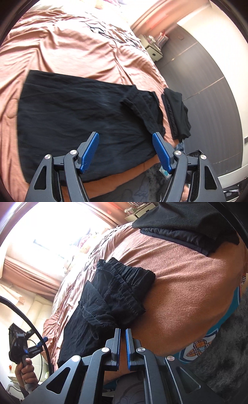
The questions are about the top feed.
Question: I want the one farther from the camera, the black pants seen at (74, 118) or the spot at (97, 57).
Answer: the spot at (97, 57)

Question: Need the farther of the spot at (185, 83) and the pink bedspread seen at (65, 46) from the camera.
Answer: the spot at (185, 83)

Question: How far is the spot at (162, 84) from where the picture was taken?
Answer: 645 millimetres

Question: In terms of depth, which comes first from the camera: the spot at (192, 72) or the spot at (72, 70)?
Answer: the spot at (72, 70)

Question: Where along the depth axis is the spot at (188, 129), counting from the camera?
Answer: 502 millimetres

